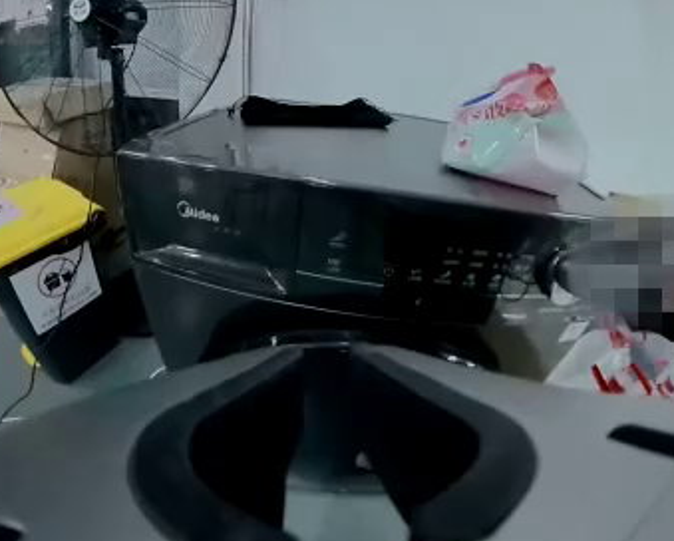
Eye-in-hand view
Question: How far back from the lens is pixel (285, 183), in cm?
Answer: 24.3

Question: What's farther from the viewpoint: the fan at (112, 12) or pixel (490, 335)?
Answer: fan at (112, 12)

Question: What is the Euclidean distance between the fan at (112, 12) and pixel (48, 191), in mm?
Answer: 560

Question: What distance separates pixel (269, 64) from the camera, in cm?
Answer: 78.1

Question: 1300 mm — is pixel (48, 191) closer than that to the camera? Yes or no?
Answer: yes

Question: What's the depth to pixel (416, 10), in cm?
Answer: 67.2

